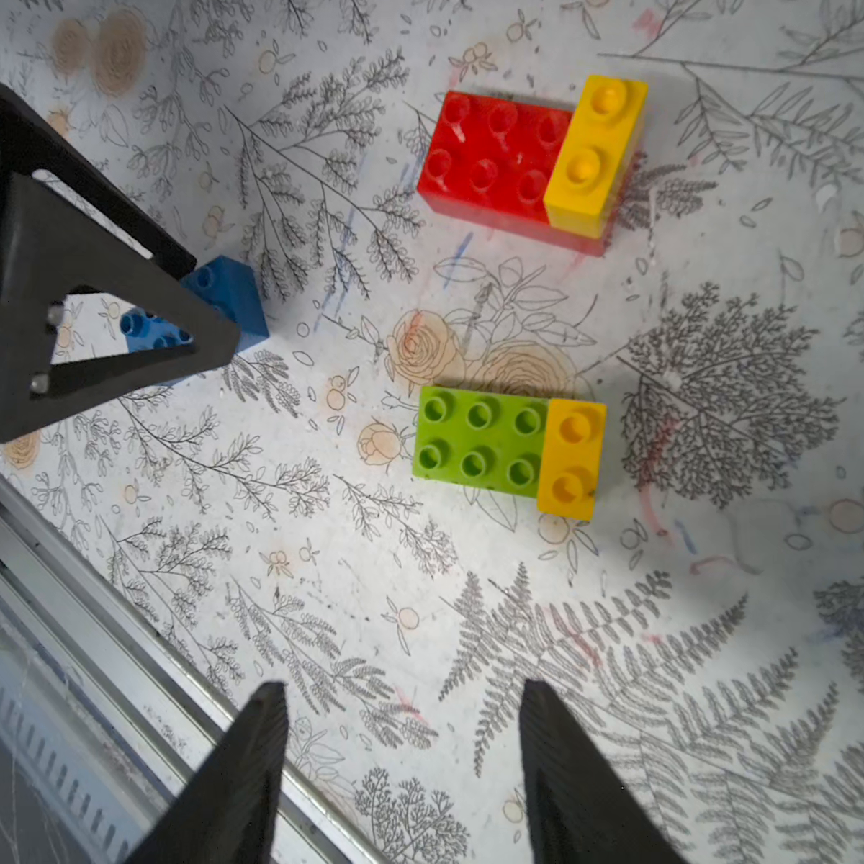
Prompt: How far forward must the end effector still travel before its fingertips draw level with the green brick located at [478, 442]? (in cm) A rough figure will do.
Response: 9

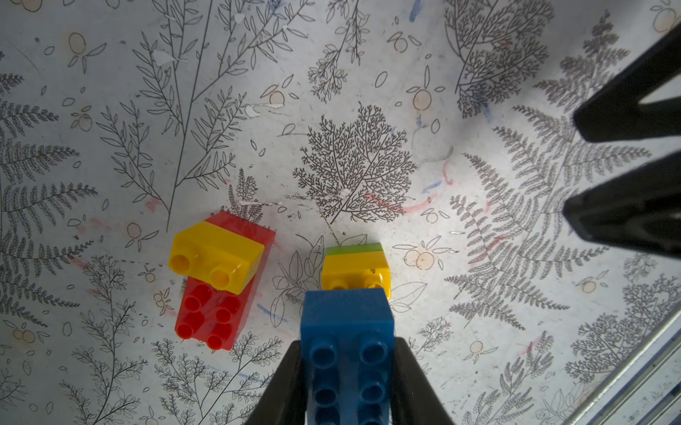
Prompt: How far forward must the end effector still travel before its fingertips draw level with the green brick located at [372, 247]? (in cm) A rough figure will do.
Response: 5

